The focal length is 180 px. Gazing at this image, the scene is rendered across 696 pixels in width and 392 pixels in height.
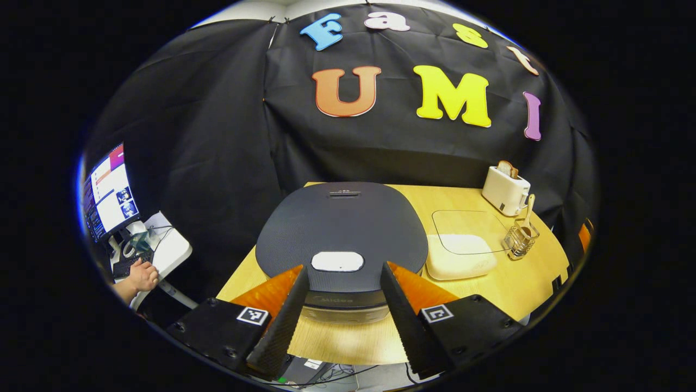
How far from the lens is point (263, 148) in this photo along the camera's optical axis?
764 millimetres

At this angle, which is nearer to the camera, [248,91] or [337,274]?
[337,274]

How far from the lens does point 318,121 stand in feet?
2.194

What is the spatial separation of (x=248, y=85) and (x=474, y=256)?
109.4 centimetres

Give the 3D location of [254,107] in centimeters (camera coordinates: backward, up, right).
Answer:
(-64.6, 50.1, -44.9)

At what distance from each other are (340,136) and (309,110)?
0.203m

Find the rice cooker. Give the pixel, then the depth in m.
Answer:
(341, 234), 0.184 m

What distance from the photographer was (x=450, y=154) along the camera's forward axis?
60.0 cm

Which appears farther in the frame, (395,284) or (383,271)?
(383,271)

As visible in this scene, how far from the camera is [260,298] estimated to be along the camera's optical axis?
0.083m

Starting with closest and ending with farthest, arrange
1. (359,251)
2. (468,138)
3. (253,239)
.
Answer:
1. (359,251)
2. (468,138)
3. (253,239)

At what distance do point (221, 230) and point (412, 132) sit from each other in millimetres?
1039

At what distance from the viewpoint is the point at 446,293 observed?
8.2cm

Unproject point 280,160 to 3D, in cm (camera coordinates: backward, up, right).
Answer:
(-81.7, 21.5, -33.5)

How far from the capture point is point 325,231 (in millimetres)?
189

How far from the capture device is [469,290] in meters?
0.224

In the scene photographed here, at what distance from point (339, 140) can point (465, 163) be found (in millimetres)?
553

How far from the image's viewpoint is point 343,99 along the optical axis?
2.006ft
